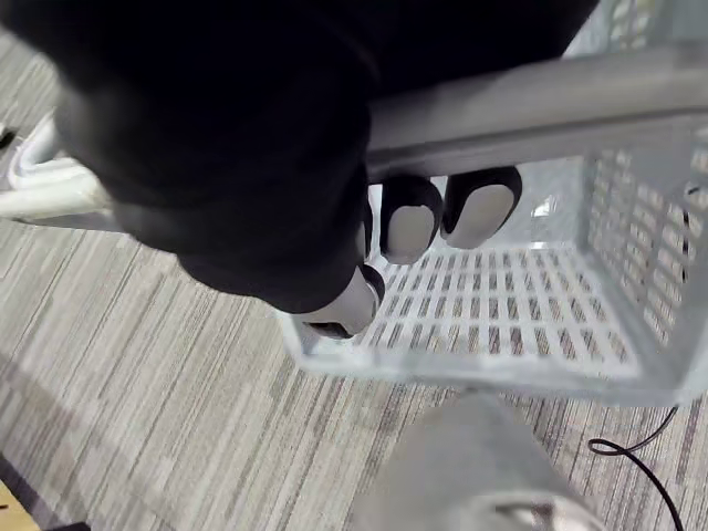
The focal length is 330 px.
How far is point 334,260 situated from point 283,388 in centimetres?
62.4

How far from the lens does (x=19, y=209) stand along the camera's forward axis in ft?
0.455

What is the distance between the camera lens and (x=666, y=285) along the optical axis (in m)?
0.199

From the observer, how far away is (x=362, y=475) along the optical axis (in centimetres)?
55.7

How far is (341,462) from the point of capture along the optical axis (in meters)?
0.572

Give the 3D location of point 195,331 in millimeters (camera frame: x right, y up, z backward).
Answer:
(-348, -120, -773)

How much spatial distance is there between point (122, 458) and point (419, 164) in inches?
36.97

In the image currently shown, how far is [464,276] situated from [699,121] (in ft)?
0.844

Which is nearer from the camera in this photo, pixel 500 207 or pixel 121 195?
pixel 121 195

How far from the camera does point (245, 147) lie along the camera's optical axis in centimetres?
4.5

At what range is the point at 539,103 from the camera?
0.216ft

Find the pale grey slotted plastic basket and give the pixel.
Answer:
[498, 382]

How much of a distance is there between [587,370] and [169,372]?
2.617 feet

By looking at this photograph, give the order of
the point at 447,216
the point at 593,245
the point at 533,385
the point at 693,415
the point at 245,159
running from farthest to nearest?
the point at 693,415 → the point at 593,245 → the point at 533,385 → the point at 447,216 → the point at 245,159

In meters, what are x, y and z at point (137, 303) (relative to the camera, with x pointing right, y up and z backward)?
(-0.535, -0.063, -0.861)

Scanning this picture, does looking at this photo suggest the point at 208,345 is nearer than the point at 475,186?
No

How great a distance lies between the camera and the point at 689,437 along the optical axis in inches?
16.51

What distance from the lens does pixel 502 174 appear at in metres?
0.090
